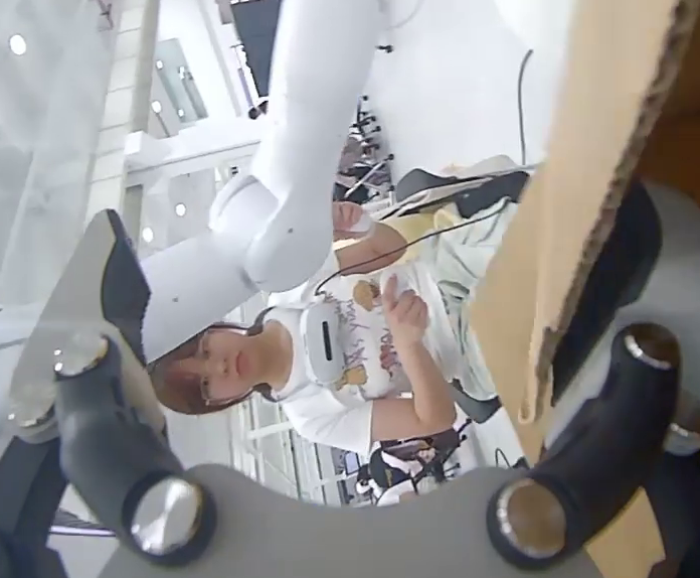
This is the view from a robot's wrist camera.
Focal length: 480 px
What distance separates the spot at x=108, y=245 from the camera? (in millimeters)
Approximately 105 millimetres.
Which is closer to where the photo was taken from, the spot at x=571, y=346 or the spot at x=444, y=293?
The spot at x=571, y=346.
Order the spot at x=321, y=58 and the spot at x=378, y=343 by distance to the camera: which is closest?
The spot at x=321, y=58.
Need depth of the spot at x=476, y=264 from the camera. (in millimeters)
Approximately 896 millimetres.
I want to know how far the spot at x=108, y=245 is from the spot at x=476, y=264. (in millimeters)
Approximately 840 millimetres.
